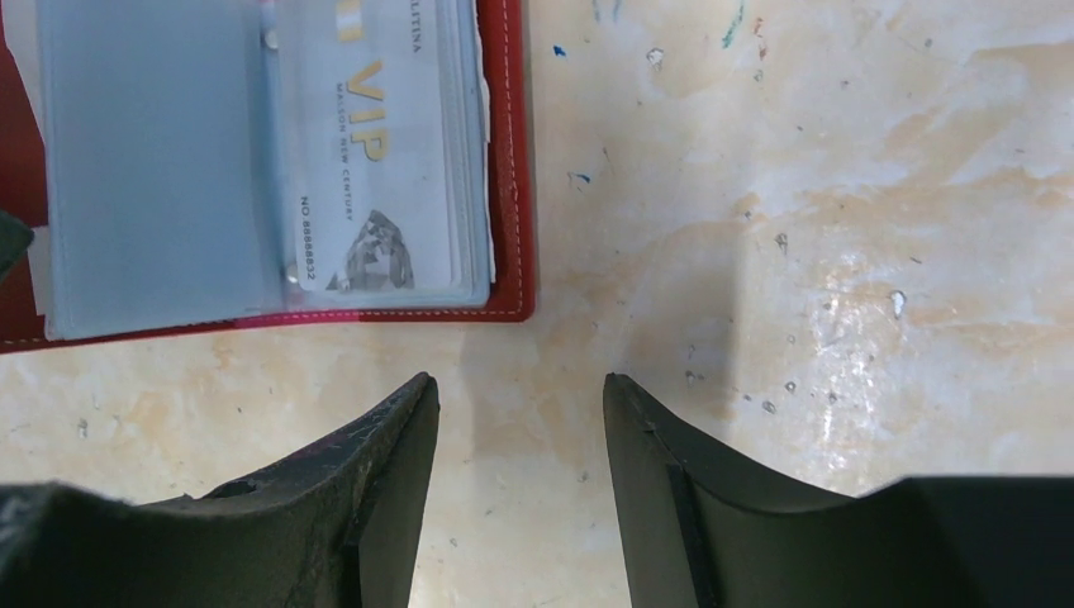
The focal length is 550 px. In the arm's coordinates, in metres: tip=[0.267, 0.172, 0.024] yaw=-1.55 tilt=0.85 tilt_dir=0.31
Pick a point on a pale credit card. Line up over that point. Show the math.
Pale credit card: at (360, 75)
Going straight down, the gripper lands at: (535, 375)
Offset right in the image ≈ -0.043 m
Offset up in the image ≈ 0.083 m
Image right, in the arm's axes = (cos(yaw), sin(yaw)) = (cos(-1.55), sin(-1.55)) = (0.021, -1.000)
Image up, in the arm's axes = (-sin(yaw), cos(yaw)) = (1.000, 0.021)
Move = offset right * image right + offset up * image up = -0.043 * (0.021, -1.000) + 0.083 * (1.000, 0.021) = (0.082, 0.045) m
New position = tip + move = (0.267, 0.172) + (0.082, 0.045) = (0.349, 0.217) m
Length of the move = sqrt(0.082^2 + 0.045^2) = 0.094 m
Lined up already (within 0.02 m)? 0.094 >= 0.02, so no
